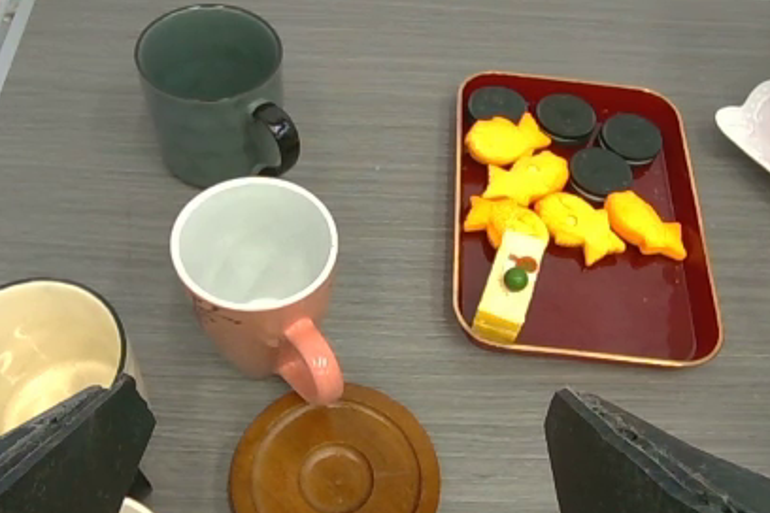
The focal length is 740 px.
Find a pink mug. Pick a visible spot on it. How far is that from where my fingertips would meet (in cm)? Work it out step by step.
Where the fingertips would meet: at (343, 410), depth ≈ 14.9 cm
Pink mug: at (255, 238), depth ≈ 41.2 cm
Ahead = object depth − fingertip depth = 41.2 − 14.9 = 26.3 cm
Right of the fingertips ≈ -5.5 cm
Down from the fingertips ≈ -6.3 cm
Distance = √(ahead² + right² + down²) = √(26.3² + (-5.5)² + (-6.3)²) = 27.6 cm
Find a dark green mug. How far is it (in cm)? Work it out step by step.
Pixel: (210, 59)
Opposite edges: (148, 106), (280, 82)
Apparent size = √((280 − 148)² + (106 − 82)²) = 134 px
Real size ≈ 8.2 cm
Distance from the camera = focal length × real size / apparent size = 740 × 8.2 / 134 = 45.3 cm
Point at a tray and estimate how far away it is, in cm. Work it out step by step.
Pixel: (646, 310)
Opposite edges: (453, 214), (700, 223)
Apparent size = √((700 − 453)² + (223 − 214)²) = 247 px
Real size ≈ 16.8 cm
Distance from the camera = focal length × real size / apparent size = 740 × 16.8 / 247 = 50.3 cm
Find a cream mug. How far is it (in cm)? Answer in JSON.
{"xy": [33, 342], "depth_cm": 38.7}
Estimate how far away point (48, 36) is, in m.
0.578
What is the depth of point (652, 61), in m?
0.606
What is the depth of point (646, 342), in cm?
46.4
